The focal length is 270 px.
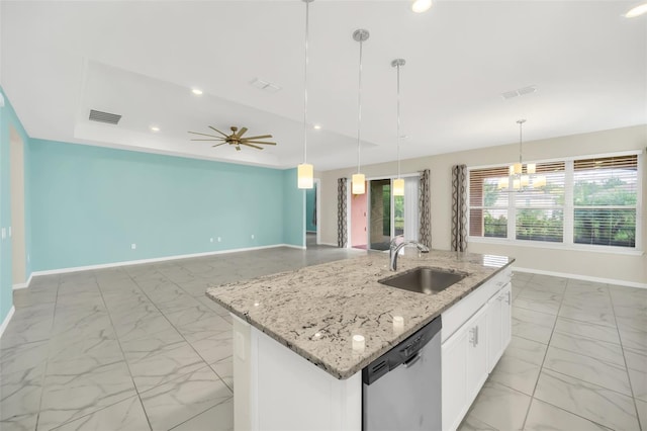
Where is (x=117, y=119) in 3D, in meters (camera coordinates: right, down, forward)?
(-3.54, -1.64, 4.56)

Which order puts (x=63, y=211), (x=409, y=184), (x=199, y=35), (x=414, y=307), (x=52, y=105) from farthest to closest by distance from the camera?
(x=409, y=184)
(x=63, y=211)
(x=52, y=105)
(x=199, y=35)
(x=414, y=307)

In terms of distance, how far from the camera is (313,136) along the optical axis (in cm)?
544

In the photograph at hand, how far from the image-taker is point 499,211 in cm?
575

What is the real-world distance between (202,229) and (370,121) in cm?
517

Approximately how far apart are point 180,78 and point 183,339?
8.55 ft

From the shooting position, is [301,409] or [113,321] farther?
[113,321]

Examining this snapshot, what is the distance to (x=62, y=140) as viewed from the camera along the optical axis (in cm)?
495

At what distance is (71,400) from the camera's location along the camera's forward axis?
1787mm

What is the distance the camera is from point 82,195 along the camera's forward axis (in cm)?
528

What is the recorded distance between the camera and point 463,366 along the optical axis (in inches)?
59.5

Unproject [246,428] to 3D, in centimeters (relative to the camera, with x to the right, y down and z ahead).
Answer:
(-38, 104, 129)

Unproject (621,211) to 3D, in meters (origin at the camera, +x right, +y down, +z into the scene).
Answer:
(5.03, -0.06, 4.48)

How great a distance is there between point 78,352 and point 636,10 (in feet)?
16.6

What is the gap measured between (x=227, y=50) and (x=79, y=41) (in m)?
1.15

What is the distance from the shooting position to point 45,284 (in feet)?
14.2

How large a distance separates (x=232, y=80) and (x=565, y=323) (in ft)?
14.7

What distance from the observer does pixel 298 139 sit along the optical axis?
5.83 m

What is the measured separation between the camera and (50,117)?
3.76 m

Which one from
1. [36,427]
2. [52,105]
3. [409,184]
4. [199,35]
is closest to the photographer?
[36,427]

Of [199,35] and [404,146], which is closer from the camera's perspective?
[199,35]

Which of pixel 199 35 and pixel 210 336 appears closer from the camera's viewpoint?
pixel 199 35

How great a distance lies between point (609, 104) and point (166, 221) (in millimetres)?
8153
